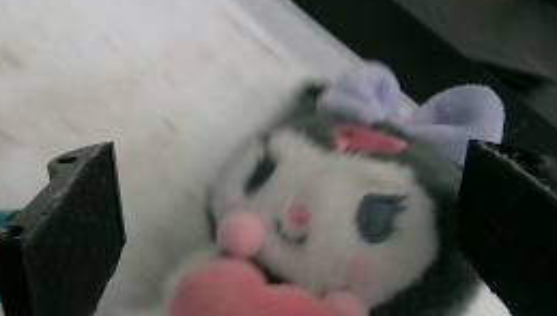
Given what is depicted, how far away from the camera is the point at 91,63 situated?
6.17 inches

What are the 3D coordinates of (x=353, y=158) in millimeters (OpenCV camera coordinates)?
(15, 0, 95)

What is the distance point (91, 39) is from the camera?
16.2 cm

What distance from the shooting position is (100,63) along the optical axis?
15.8 centimetres

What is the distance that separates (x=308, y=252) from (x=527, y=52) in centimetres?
17.5

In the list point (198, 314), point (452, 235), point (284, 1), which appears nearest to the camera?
point (198, 314)

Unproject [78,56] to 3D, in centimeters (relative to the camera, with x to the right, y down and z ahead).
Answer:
(-6.8, -3.4, 15.7)

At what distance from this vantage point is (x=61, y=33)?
0.523 ft

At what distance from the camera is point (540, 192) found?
0.271 ft

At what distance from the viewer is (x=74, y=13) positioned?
16.6 centimetres

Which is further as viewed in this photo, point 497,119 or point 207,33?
point 207,33

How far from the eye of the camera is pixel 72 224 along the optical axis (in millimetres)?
81

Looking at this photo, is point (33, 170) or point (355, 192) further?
point (33, 170)

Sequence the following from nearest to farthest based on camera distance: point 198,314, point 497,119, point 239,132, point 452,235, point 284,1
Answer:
1. point 198,314
2. point 452,235
3. point 497,119
4. point 239,132
5. point 284,1

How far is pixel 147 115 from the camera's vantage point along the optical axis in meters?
0.15

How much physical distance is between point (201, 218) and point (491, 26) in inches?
6.15

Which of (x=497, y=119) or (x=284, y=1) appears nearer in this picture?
(x=497, y=119)

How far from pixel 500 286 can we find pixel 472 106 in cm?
5.3

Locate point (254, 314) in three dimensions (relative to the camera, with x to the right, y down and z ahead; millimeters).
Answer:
(-4, 26, 76)

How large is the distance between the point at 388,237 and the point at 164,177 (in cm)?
7.5

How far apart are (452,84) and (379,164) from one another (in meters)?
0.10

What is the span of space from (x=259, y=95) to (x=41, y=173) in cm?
7.9

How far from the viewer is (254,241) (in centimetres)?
8.6
